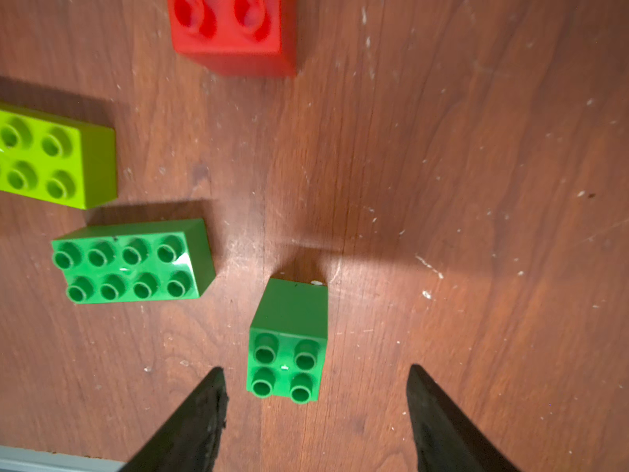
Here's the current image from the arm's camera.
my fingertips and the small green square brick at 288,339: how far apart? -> Around 2.0 cm
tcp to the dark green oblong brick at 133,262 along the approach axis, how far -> Around 3.6 cm
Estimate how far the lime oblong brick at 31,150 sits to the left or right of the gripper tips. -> 11.7 cm to the left
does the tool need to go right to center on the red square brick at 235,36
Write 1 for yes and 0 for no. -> 0
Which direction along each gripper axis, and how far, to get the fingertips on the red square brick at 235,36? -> 2.5 cm to the left, 10.1 cm up, 2.8 cm forward
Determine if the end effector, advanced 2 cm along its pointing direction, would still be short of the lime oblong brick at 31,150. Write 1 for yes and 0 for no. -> 1
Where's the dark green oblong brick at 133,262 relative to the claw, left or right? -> Left
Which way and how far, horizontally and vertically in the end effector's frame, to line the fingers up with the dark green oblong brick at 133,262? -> 8.3 cm to the left, 2.4 cm up
